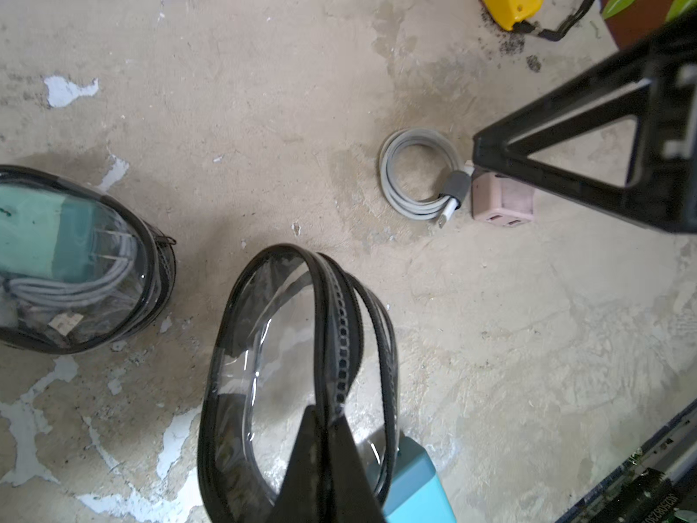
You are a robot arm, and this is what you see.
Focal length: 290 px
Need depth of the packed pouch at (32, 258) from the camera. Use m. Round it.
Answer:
0.13 m.
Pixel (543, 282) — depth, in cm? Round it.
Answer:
27 cm.
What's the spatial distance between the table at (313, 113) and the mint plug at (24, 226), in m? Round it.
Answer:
0.19 m.
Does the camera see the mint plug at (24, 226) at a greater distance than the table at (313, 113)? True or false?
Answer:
False.
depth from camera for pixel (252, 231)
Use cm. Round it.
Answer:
19 cm.
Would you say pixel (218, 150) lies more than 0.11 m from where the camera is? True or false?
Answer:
True.
